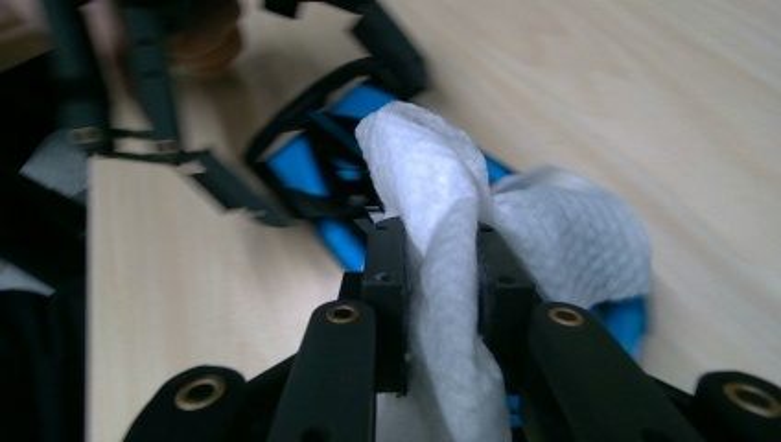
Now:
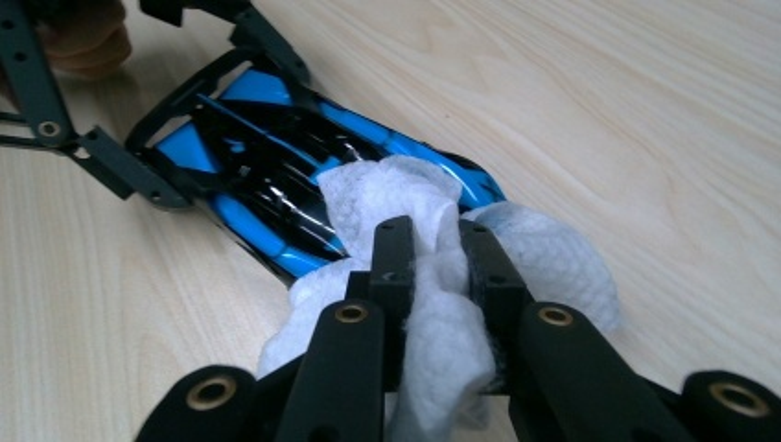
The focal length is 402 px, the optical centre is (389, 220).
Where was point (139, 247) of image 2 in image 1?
[239, 254]
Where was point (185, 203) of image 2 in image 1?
[288, 223]
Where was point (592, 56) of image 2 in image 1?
[738, 78]
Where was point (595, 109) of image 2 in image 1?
[737, 147]
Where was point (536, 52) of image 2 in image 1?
[666, 71]
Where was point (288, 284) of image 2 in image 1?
hidden
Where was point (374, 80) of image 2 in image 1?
[475, 94]
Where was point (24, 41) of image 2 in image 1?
moved
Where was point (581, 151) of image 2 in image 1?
[714, 198]
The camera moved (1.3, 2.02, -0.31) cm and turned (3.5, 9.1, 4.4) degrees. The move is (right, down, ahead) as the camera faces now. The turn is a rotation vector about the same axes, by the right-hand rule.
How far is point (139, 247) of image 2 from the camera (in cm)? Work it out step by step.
In image 1: (239, 254)
Lens distortion: small
Without the rotation = (239, 254) rotated by (-3.5, -9.1, -4.4) degrees = (164, 298)
Disparity in y = 298 - 247 = 51 px
Pixels from centre = 298 - 220 = 78 px
Depth = (focal length * move down - pixels from centre * move ahead) / disparity = (402 * 2.02 - 78 * (-0.31)) / 51 = (812.04 - (-24.18)) / 51 = 836.22 / 51 = 16.4 cm
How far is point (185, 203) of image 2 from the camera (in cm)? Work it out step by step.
In image 1: (288, 223)
Lens distortion: small
Without the rotation = (288, 223) rotated by (-3.5, -9.1, -4.4) degrees = (218, 259)
Disparity in y = 259 - 203 = 56 px
Pixels from centre = 259 - 220 = 39 px
Depth = (focal length * move down - pixels from centre * move ahead) / disparity = (402 * 2.02 - 39 * (-0.31)) / 56 = (812.04 - (-12.09)) / 56 = 824.13 / 56 = 14.7 cm
